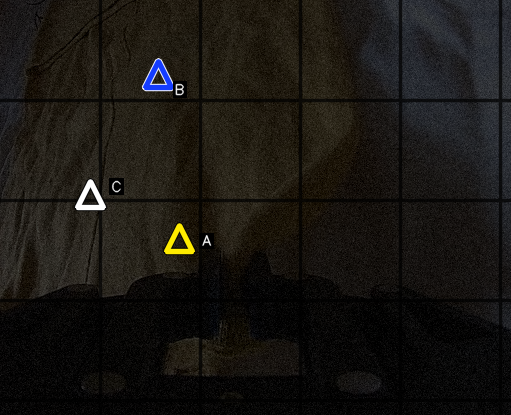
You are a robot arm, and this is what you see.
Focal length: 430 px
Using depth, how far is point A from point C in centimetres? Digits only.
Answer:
10.7
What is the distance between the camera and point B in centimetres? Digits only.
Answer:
27.6
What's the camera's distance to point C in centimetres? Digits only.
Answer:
28.8
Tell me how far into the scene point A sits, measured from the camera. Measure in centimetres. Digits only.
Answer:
21.7
